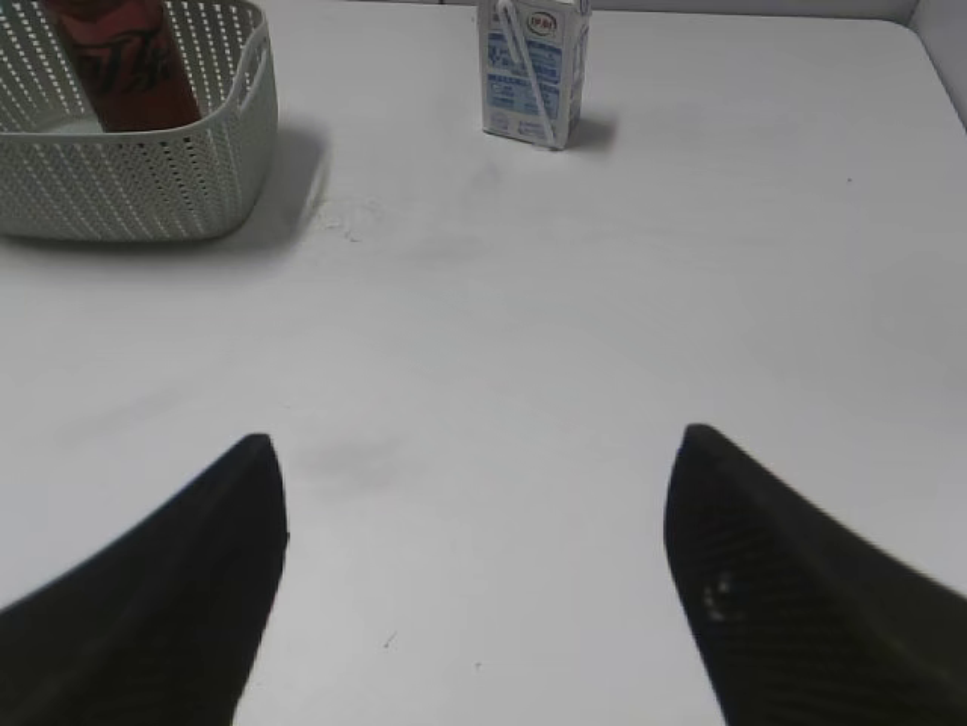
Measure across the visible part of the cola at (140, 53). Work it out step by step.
True span ≈ 5.3 cm
Edge pixels: (78, 75), (174, 42)
Span in the image = √((174 − 78)² + (75 − 42)²) = 102 px
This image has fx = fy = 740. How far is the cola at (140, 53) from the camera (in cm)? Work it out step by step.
Distance from the camera = focal length × true span / span in the image = 740 × 5.3 / 102 = 38.5 cm
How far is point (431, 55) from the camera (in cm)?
61.1
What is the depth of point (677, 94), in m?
0.570
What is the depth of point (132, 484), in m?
0.375
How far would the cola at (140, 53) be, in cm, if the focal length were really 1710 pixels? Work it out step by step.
Distance from the camera = focal length × true span / span in the image = 1710 × 5.3 / 102 = 88.9 cm
